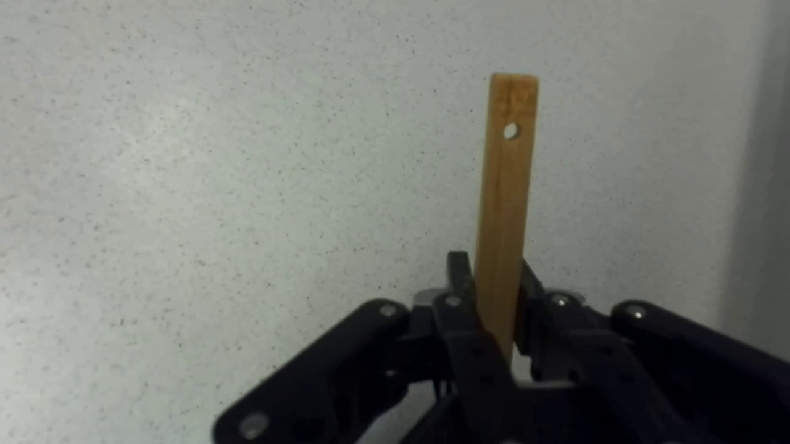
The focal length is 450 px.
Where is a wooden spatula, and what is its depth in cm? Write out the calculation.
Position in the image: (506, 179)
Edges: (479, 214), (526, 219)
Apparent span = sqrt((526 - 479)^2 + (219 - 214)^2) = 47 px
Real span ≈ 1.4 cm
Distance from the camera = focal length * real span / apparent span = 450 * 1.4 / 47 = 13.4 cm
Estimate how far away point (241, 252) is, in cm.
27.2
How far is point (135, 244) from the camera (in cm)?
25.2
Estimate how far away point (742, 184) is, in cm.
46.2
